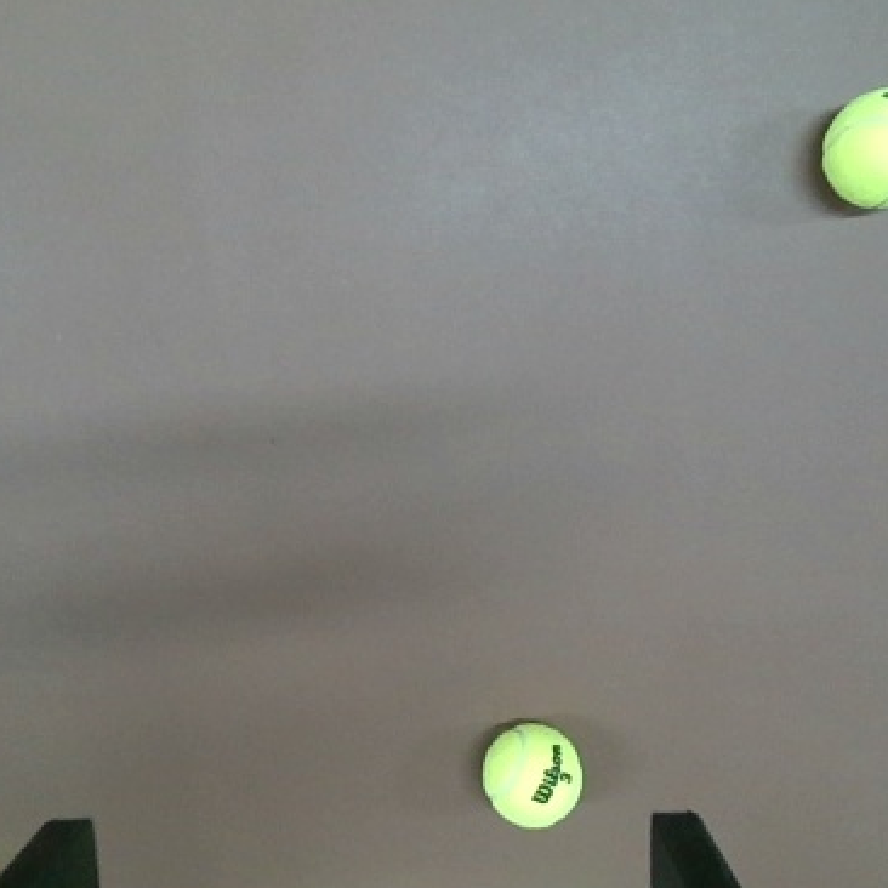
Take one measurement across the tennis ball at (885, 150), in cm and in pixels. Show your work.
True span ~ 6.5 cm
Edge pixels: (885, 88), (885, 207)
Span in pixels = 207 - 88 = 119 px
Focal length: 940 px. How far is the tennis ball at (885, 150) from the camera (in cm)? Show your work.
Depth = focal length * true span / span in pixels = 940 * 6.5 / 119 = 51.3 cm
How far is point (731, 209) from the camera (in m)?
0.587
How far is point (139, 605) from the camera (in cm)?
65.8
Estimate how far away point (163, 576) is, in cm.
65.2
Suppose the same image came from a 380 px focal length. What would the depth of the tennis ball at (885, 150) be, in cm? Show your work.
Depth = focal length * true span / span in pixels = 380 * 6.5 / 119 = 20.8 cm
